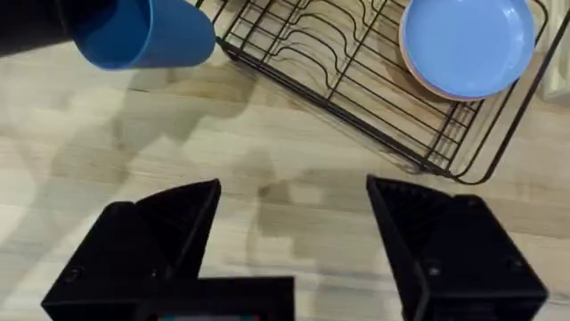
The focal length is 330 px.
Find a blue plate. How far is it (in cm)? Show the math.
Location: (468, 36)
Edges: (405, 49), (533, 49)
Size in pixels = 533 − 405 = 128 px
Real size ≈ 17.1 cm
Distance = focal length × real size ÷ size in pixels = 330 × 17.1 ÷ 128 = 44.1 cm
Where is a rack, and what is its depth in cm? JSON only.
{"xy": [319, 44], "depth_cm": 48.8}
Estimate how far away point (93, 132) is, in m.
0.46
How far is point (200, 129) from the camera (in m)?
0.47
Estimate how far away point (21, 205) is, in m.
0.45
